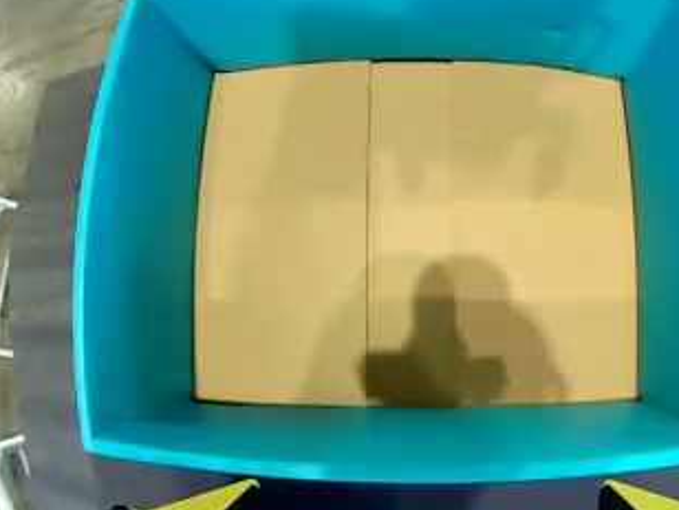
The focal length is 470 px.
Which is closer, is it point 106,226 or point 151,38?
point 106,226

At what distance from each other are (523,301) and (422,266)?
7.9cm

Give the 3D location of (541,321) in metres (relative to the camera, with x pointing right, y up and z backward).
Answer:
(0.146, -0.047, -0.315)

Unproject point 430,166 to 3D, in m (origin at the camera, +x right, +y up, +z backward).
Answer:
(0.067, 0.068, -0.346)

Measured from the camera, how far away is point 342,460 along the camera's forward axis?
0.683 ft

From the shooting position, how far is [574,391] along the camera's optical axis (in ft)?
0.99

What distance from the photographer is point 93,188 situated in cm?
25.1

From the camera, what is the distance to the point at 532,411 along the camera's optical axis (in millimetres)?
290

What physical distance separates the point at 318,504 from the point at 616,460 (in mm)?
241

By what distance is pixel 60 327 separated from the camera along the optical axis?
0.41 meters

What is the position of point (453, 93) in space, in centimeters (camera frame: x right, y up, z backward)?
(8.5, 13.1, -35.0)

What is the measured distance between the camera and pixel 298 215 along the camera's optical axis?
360 millimetres

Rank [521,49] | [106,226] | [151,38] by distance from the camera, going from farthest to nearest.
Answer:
[521,49] > [151,38] > [106,226]

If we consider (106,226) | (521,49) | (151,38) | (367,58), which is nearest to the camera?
(106,226)

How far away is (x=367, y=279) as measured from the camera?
34.4cm

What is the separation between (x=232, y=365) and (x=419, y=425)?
159 mm

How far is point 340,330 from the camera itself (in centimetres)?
34.2

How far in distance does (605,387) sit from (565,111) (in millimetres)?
222

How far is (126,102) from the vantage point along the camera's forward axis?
0.28m

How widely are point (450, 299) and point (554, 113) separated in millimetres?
172

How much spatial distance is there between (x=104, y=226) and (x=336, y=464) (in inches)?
7.62

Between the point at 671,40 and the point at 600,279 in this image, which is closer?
the point at 671,40

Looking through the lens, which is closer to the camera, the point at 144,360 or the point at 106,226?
the point at 106,226
